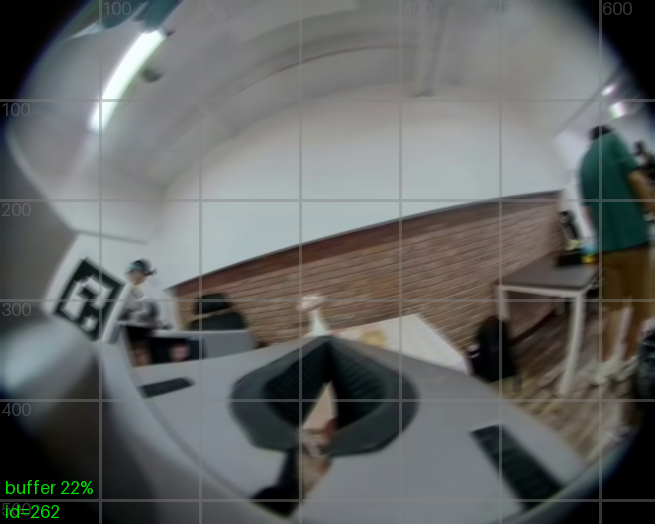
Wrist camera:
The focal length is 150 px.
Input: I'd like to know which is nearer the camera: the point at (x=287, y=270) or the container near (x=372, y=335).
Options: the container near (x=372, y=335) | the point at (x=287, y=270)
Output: the container near (x=372, y=335)
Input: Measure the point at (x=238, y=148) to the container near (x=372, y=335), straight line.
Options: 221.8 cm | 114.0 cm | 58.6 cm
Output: 221.8 cm
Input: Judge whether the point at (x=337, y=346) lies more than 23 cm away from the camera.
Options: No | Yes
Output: No
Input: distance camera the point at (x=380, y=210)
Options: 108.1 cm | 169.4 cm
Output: 108.1 cm
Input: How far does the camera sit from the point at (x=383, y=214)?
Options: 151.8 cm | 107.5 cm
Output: 107.5 cm
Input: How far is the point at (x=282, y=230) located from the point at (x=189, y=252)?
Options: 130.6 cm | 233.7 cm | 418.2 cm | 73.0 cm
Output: 130.6 cm
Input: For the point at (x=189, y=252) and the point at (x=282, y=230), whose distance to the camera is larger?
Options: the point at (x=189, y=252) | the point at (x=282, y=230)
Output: the point at (x=189, y=252)
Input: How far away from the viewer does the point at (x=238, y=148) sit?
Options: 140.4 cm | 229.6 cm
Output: 140.4 cm
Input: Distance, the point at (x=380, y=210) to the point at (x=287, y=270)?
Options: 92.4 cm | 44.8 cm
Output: 92.4 cm
